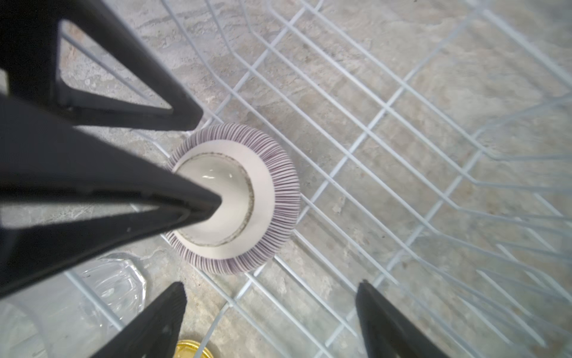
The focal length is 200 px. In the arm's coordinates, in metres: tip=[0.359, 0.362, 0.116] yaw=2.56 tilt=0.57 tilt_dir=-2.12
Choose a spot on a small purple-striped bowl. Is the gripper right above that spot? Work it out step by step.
Small purple-striped bowl: at (249, 154)
Spot straight below the gripper: (270, 246)
Error right in the picture ~ -0.012 m
Error up in the picture ~ 0.067 m
Picture right, in the arm's axes = (cos(yaw), sin(yaw)) = (cos(2.56), sin(2.56)) = (-0.836, 0.549)
Picture up, in the arm's axes = (-sin(yaw), cos(yaw)) = (-0.549, -0.836)
Move = error right * picture right + error up * picture up = -0.012 * (-0.836, 0.549) + 0.067 * (-0.549, -0.836) = (-0.027, -0.063) m
Target = tip + move = (0.359, 0.362) + (-0.027, -0.063) = (0.332, 0.299) m
Distance to move = sqrt((-0.027)**2 + (-0.063)**2) = 0.069 m
Lined up (within 0.02 m)? 0.069 >= 0.02, so no
